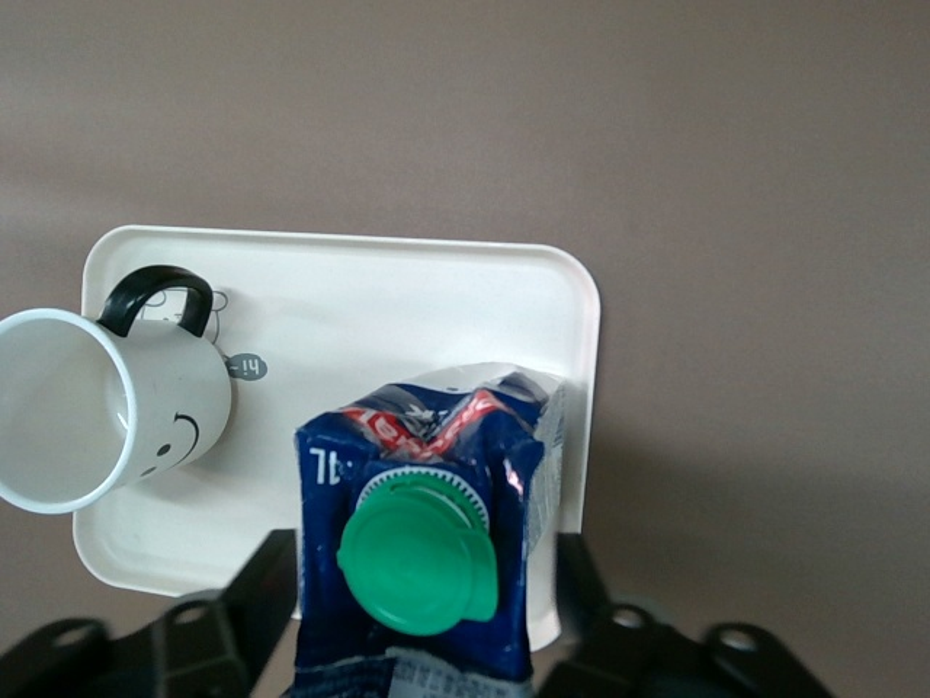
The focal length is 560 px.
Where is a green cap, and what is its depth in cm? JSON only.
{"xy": [417, 563], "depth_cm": 11.5}
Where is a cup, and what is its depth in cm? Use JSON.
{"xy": [108, 406], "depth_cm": 32.9}
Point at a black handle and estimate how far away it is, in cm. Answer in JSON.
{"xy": [134, 291], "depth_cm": 26.6}
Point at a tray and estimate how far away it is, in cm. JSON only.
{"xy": [327, 319], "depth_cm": 32.4}
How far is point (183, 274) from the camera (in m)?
0.289
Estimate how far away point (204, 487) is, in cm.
34.1
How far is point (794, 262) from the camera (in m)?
0.285
